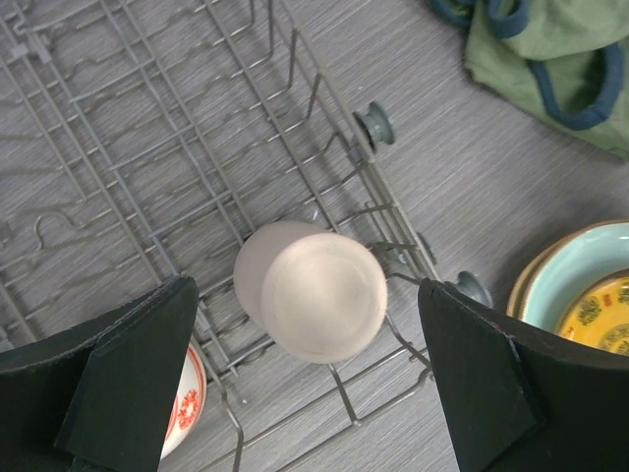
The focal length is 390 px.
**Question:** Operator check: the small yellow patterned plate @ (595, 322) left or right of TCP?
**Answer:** Right

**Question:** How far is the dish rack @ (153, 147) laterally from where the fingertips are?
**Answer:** 11.8 cm left

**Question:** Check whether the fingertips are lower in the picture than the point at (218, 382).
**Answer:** No

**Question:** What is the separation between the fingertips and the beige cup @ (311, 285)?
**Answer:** 2.7 cm

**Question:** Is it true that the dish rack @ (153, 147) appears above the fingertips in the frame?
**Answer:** Yes

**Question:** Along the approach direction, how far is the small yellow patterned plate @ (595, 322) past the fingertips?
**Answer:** 6.2 cm

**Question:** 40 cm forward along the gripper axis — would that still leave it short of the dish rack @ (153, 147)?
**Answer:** No

